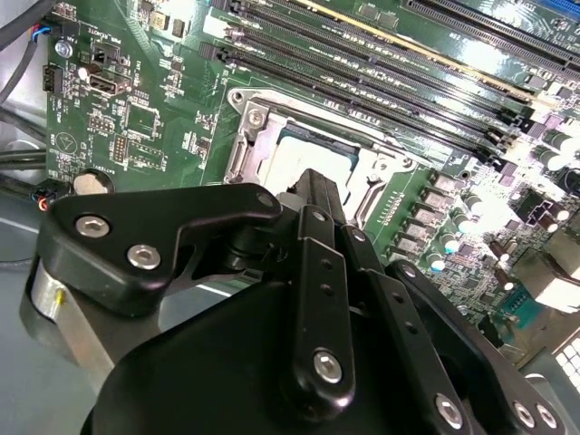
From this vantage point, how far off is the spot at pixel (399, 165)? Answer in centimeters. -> Approx. 19.2 centimeters.
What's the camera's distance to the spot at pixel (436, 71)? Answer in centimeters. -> Approx. 16.8 centimeters.
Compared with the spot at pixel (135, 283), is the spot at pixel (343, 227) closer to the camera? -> No.
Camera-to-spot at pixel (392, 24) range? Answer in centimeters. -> Approx. 16.1 centimeters.
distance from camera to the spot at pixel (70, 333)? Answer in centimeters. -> Approx. 7.4 centimeters.
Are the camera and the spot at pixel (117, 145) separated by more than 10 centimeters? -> Yes.
